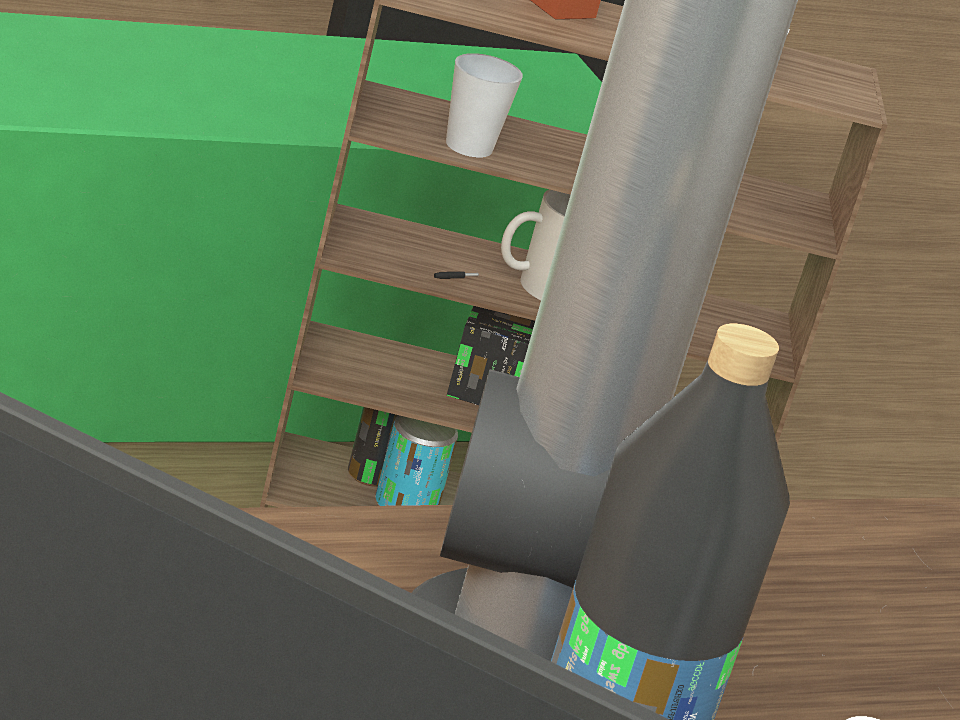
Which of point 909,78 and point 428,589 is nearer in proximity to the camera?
point 428,589

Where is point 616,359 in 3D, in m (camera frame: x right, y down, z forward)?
(0.070, 0.000, 1.244)

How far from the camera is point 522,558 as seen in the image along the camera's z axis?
1.292m

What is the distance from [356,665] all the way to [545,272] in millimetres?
1863

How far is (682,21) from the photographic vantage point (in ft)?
3.820

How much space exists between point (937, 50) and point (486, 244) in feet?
8.538

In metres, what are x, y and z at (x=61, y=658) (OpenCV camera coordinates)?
(-0.141, 0.101, 0.819)

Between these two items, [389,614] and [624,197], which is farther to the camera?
[624,197]

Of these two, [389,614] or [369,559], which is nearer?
[389,614]

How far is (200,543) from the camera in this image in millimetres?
774

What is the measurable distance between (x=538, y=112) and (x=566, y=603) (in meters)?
1.897

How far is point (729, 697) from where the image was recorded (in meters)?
1.430

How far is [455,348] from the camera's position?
3.157 metres

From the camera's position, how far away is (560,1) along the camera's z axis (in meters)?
2.491

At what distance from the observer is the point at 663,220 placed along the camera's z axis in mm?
1208

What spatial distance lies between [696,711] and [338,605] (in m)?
0.476

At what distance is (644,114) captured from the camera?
46.82 inches
